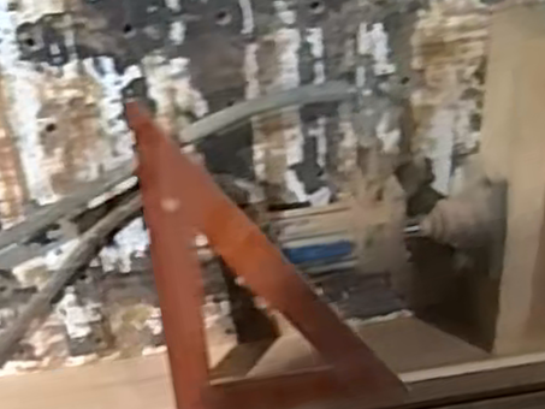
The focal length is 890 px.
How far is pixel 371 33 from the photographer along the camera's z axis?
1015 mm

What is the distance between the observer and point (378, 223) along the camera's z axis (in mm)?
1035

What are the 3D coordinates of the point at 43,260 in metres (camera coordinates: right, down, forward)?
(-0.280, 0.069, 1.085)

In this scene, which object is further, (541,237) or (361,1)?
(541,237)

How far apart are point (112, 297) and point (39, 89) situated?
294mm

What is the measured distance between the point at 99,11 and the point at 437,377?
60.5 centimetres

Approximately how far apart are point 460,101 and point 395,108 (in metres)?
0.079

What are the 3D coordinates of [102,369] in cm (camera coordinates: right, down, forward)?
(-22.4, 21.8, 116.0)

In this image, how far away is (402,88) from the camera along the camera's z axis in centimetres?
106.0

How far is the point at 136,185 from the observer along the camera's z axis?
103.9cm

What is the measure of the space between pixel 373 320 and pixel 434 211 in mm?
209

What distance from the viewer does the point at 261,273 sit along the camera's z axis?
1.044m

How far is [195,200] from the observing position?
0.991 meters

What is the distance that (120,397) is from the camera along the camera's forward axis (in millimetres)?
1117

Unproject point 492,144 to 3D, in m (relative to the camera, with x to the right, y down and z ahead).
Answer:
(0.264, -0.070, 1.099)

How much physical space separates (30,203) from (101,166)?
96mm

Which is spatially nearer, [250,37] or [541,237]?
[250,37]

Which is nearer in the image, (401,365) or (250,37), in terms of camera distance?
(250,37)

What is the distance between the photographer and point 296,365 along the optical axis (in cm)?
113.7

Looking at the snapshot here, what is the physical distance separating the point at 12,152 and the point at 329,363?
44.8cm

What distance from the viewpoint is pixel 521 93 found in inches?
41.15
